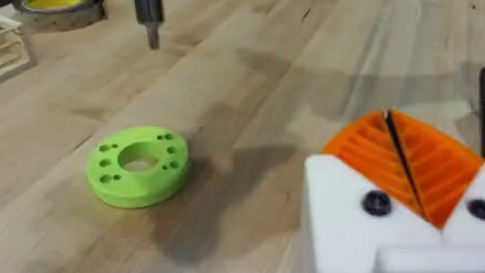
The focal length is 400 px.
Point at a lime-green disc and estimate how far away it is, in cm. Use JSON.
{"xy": [147, 148], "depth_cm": 37.5}
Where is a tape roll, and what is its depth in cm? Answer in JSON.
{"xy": [55, 8], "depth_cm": 57.6}
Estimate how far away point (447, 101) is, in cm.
49.9
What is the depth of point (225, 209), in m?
0.343
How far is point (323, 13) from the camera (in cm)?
67.3
